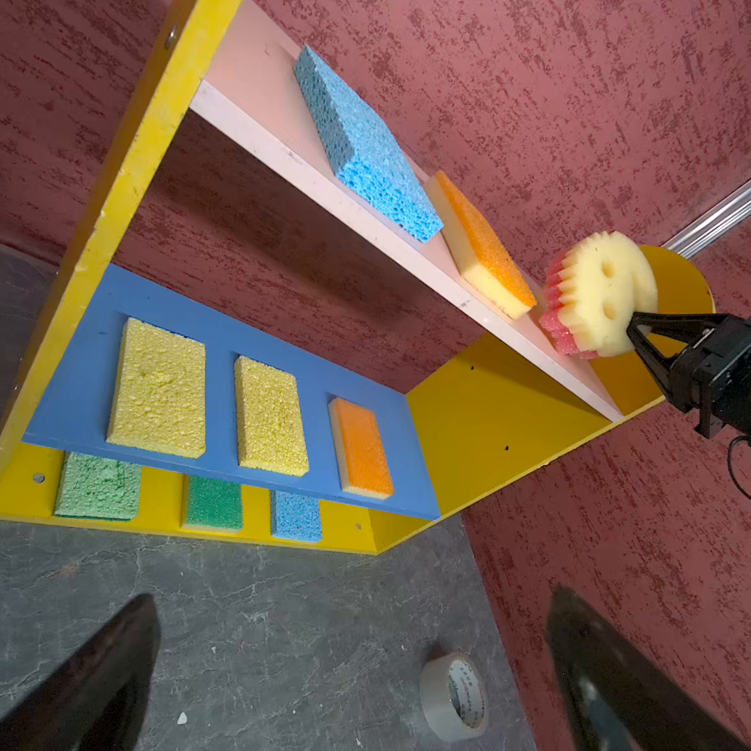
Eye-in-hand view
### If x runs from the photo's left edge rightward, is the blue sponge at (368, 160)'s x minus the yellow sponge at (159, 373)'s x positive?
yes

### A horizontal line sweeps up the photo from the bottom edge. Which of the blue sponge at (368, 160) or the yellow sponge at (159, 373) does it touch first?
the yellow sponge

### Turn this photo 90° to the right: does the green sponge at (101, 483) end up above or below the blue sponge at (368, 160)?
above

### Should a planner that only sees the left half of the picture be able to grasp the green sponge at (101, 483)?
yes

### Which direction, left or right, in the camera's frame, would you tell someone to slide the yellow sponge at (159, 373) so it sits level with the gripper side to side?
right

